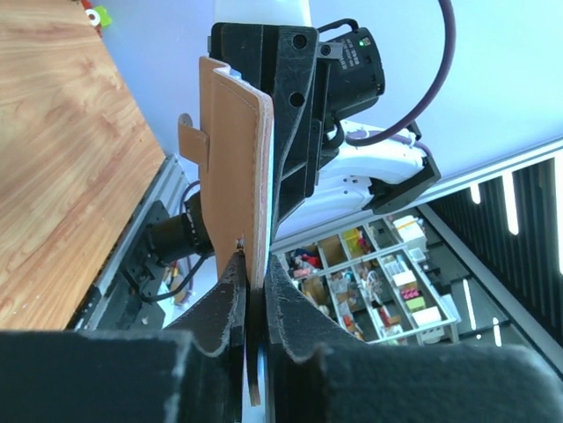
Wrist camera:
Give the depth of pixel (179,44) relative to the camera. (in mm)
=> roughly 712 mm
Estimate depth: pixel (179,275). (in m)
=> roughly 0.602 m
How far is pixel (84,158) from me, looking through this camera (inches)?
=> roughly 18.4 in
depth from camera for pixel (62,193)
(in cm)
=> roughly 40.1 cm
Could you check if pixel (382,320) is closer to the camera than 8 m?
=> yep
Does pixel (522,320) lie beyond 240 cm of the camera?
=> yep
